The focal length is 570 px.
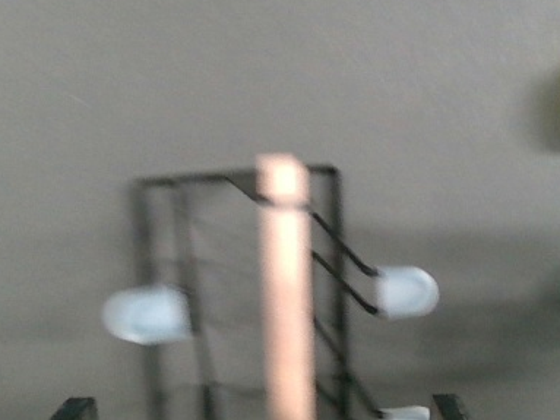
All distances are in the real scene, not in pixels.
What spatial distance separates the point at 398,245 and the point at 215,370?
156mm

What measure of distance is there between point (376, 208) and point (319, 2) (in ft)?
0.48

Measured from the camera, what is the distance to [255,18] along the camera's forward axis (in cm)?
37.3

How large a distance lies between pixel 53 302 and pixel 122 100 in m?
0.14

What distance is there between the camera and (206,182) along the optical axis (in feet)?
1.24

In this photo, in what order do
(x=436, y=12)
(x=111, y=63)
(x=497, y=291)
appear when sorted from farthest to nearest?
(x=497, y=291) > (x=436, y=12) > (x=111, y=63)

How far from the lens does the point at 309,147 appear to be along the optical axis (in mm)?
387

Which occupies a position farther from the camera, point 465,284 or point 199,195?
point 465,284

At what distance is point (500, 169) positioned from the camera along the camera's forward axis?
0.41m

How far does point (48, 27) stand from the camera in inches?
13.85

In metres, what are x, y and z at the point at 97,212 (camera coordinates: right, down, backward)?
(-0.116, 0.002, -0.366)

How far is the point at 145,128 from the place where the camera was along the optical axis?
0.37 meters

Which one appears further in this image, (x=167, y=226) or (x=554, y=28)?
(x=554, y=28)

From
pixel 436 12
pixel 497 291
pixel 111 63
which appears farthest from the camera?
pixel 497 291

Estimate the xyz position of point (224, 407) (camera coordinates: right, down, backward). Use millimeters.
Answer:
(-38, 137, -392)

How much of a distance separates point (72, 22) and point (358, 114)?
19.3 centimetres

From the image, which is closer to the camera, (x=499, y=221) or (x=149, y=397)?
(x=149, y=397)

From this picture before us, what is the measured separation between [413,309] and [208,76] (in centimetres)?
21.8

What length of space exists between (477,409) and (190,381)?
22.0 cm

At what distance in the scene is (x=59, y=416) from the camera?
139mm

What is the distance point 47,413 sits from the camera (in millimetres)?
372

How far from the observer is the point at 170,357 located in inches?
15.06

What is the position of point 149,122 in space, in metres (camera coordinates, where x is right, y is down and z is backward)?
(-0.083, -0.056, -0.367)
